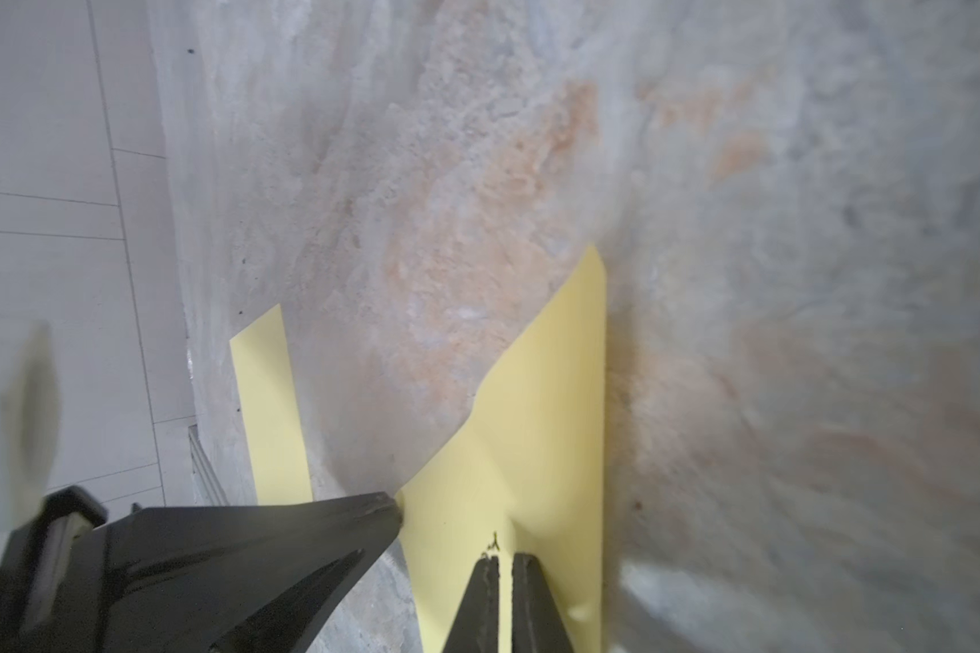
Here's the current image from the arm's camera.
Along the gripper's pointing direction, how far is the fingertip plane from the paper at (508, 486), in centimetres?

Close to 2.0cm.

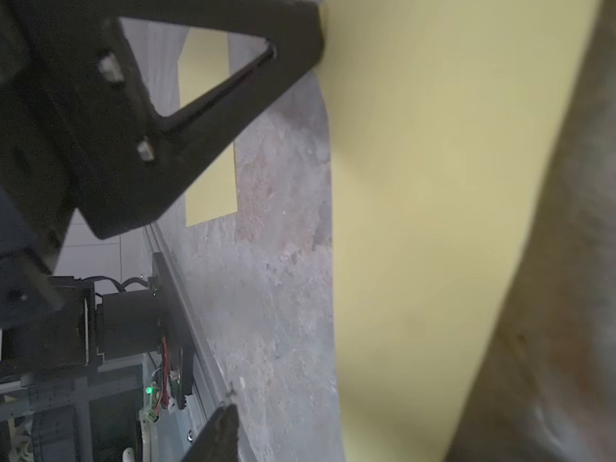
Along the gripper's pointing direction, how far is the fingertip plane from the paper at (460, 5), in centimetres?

Close to 1.9cm.

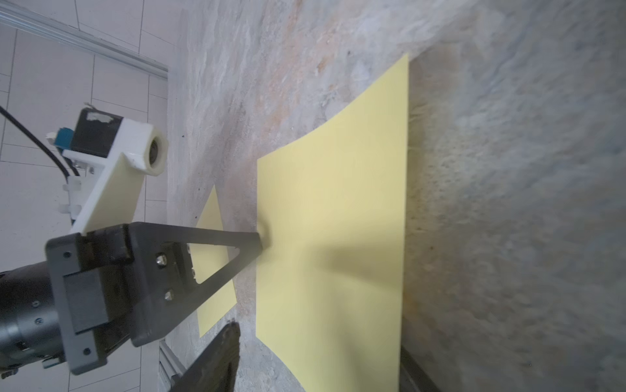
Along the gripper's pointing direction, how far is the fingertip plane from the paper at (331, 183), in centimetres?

Close to 5.7cm.

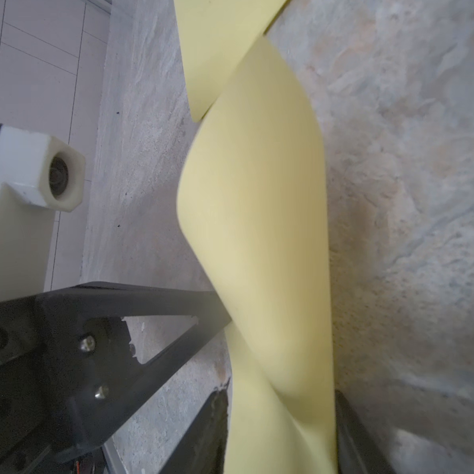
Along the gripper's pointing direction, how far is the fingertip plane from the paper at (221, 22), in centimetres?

Close to 13.0cm.

